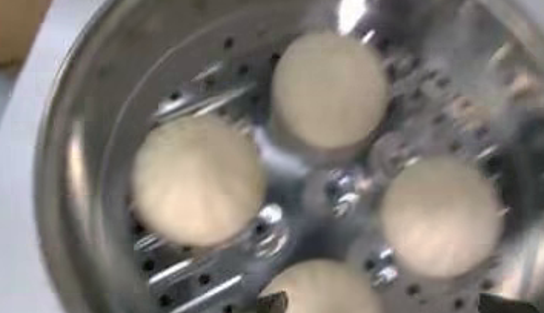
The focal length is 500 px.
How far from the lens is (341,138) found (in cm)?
31.4

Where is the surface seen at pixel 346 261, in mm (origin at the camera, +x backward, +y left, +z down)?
(-312, -47, 66)

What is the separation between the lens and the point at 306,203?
0.324m

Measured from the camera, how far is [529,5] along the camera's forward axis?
558 mm

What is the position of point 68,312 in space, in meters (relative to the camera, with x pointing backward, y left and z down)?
(-0.233, 0.087, 0.068)

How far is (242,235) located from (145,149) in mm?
77

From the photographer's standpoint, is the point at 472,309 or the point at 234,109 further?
the point at 234,109

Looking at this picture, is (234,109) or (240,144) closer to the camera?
(240,144)

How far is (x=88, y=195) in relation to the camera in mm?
299

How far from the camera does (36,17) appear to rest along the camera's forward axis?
53.40 inches

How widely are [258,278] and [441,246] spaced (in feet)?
0.368

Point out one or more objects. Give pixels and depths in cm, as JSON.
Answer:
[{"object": "buns", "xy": [328, 91], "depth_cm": 30.5}]

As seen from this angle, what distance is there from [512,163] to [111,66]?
256mm

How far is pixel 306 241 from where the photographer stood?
1.037ft

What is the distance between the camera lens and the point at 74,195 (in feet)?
0.923

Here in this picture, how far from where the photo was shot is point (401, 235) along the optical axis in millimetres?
290

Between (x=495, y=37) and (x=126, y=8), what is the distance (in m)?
0.218
